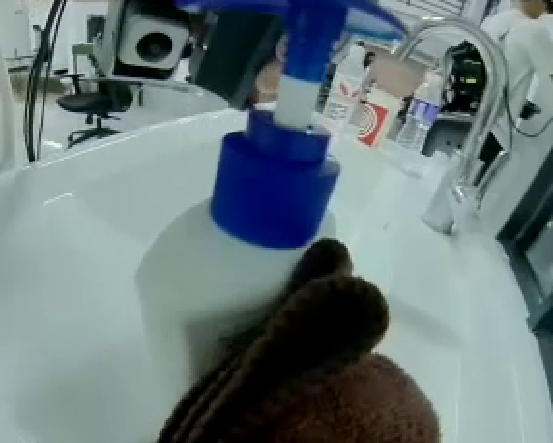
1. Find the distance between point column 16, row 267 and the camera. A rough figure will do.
16 centimetres
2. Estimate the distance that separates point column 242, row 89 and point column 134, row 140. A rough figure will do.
35 centimetres
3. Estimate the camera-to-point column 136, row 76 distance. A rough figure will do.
15 centimetres
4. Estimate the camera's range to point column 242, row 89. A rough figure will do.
12 centimetres
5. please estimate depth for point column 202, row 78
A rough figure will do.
14 centimetres
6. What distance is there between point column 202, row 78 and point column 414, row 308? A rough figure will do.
24 centimetres
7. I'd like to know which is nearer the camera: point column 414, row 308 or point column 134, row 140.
point column 414, row 308
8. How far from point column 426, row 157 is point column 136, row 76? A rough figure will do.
82 centimetres
